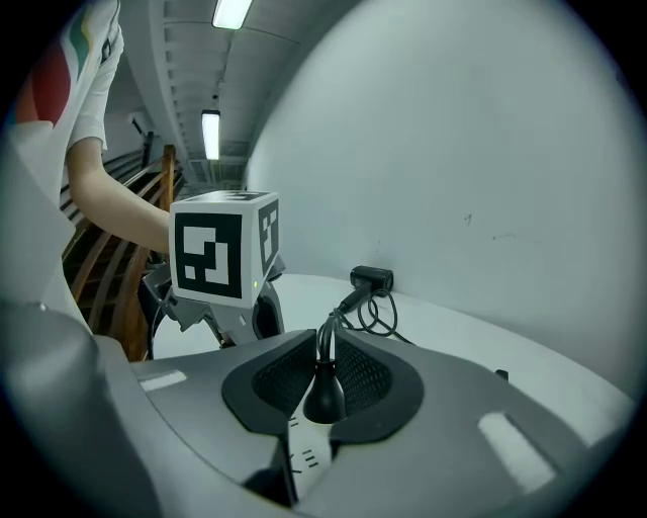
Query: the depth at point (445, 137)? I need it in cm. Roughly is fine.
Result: ~24 cm
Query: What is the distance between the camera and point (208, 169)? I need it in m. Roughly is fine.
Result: ~2.78 m
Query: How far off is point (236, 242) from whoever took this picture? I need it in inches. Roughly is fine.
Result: ~3 in
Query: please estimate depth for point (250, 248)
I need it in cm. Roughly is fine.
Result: ~8 cm
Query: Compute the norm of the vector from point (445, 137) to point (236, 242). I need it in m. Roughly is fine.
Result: ~0.44 m
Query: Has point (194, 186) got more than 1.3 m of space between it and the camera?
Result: Yes
